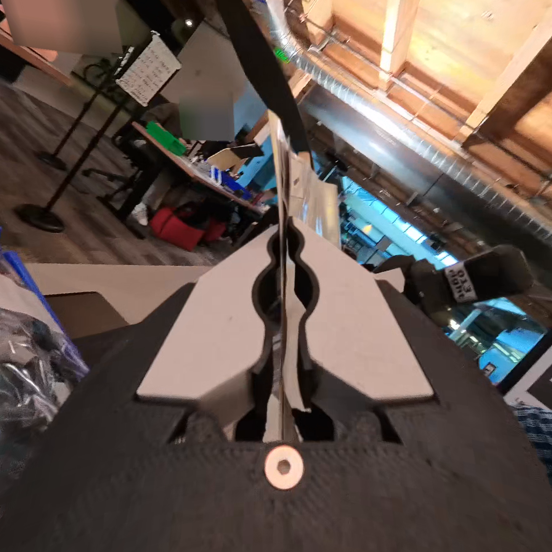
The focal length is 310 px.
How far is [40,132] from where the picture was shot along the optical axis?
3.021m

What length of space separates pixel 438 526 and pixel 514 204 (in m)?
4.514

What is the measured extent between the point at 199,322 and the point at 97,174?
3.724m

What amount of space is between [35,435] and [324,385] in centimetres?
12.6

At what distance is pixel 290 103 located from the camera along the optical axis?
0.248m

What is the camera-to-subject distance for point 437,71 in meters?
3.560

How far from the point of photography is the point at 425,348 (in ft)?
0.243

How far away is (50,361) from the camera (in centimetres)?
16.9

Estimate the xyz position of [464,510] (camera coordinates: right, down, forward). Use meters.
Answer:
(0.027, 0.034, 0.046)

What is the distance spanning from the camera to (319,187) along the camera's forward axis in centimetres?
22.2

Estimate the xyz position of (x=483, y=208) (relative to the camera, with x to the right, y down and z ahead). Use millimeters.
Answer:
(2809, -929, 3997)

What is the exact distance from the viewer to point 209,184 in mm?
2530

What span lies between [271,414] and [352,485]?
0.492 m

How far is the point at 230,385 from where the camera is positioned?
0.070 m

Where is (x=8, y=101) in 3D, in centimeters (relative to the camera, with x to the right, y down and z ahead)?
(-274.5, -181.6, 313.8)

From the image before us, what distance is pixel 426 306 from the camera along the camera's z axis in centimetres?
31.2

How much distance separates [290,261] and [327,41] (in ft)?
17.752

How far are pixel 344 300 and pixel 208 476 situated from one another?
0.054 m
